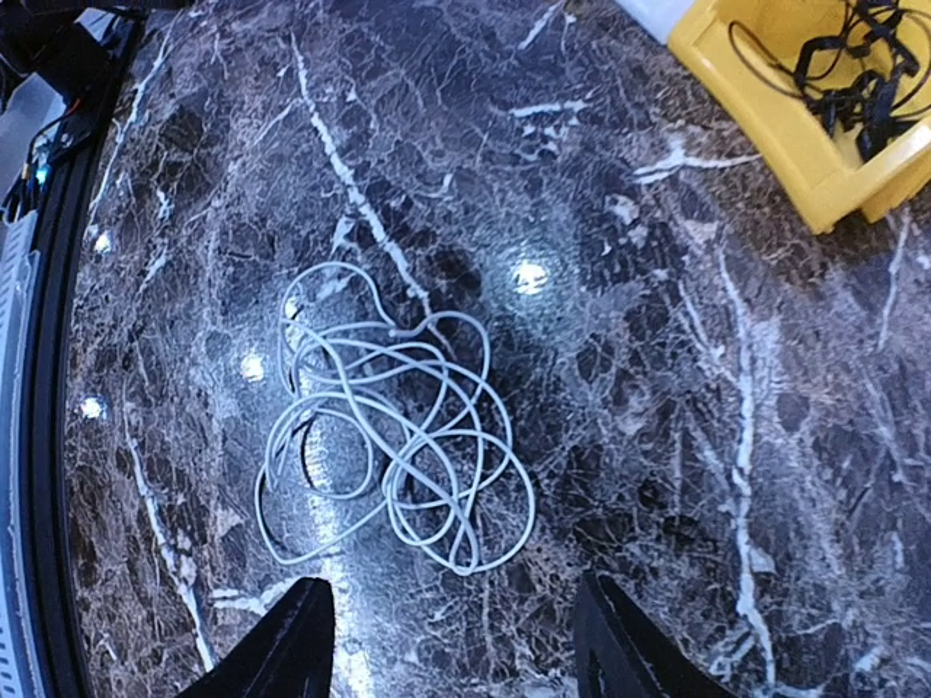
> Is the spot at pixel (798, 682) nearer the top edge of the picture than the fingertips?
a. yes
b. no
b
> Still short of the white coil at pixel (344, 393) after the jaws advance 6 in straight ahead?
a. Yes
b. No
b
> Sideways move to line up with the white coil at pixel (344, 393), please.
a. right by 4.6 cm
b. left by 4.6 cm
b
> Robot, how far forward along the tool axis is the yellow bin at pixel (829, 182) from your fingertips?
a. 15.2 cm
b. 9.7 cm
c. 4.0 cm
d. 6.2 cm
b
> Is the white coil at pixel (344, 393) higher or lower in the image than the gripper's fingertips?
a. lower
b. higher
b
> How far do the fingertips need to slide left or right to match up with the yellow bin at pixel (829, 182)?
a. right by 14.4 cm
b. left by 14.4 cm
a
